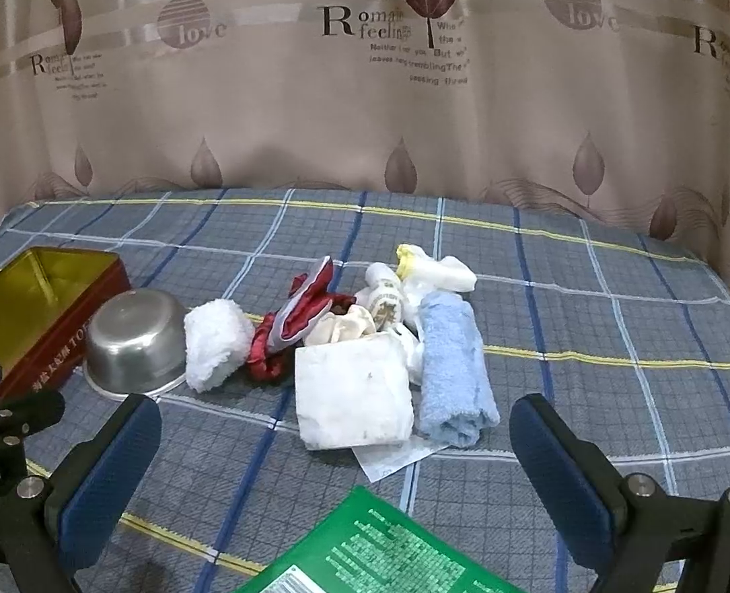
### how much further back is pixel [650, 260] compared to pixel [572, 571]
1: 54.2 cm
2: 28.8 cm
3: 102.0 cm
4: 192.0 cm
2

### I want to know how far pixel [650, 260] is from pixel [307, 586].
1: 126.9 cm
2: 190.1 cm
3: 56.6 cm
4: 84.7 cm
3

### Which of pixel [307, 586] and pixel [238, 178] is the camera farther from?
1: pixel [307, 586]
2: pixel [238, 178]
2

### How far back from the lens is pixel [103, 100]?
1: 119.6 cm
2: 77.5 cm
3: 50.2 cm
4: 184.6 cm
3

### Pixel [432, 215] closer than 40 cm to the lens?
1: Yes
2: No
2

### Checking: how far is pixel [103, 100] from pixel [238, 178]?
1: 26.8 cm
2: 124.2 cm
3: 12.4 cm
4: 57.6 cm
1

